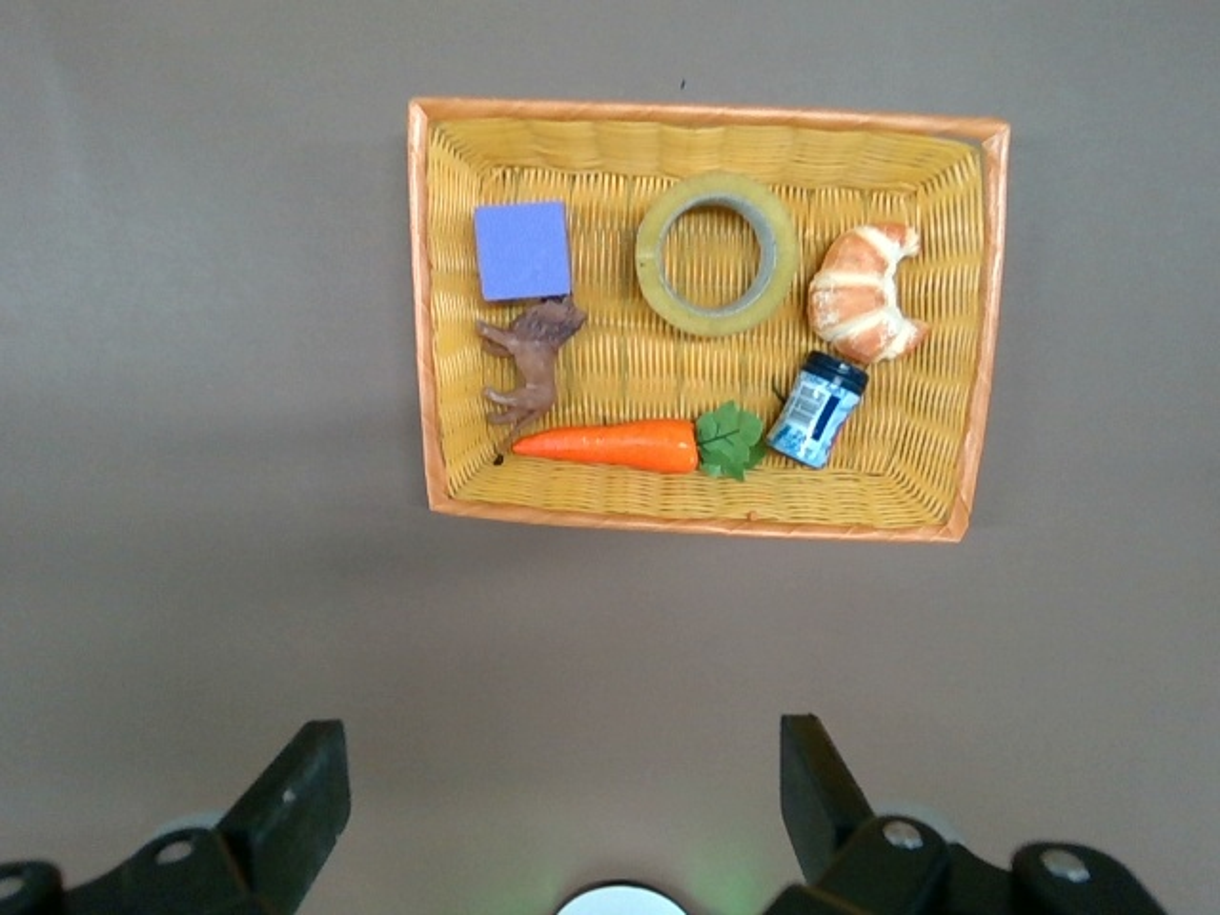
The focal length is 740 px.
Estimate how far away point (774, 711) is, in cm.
63.1
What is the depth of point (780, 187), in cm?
53.8
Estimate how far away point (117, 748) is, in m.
0.664
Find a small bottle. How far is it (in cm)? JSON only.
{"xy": [828, 389], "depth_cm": 52.9}
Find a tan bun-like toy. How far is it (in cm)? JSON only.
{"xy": [858, 319], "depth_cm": 51.5}
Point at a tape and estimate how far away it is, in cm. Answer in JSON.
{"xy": [734, 191], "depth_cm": 49.7}
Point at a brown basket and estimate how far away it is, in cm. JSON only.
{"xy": [845, 170], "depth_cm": 51.6}
